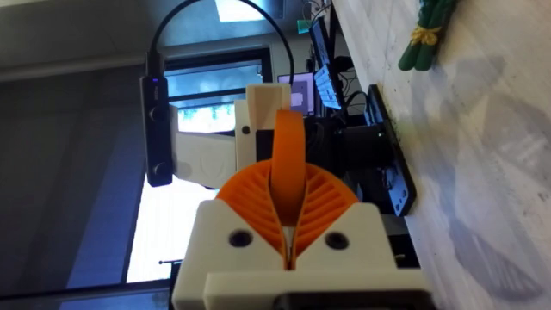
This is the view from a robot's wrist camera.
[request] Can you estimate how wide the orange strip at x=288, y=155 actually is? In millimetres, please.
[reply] 16 mm.
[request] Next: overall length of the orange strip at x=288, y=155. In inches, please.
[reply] 2.4 in.
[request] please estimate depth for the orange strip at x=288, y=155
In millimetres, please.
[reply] 149 mm.
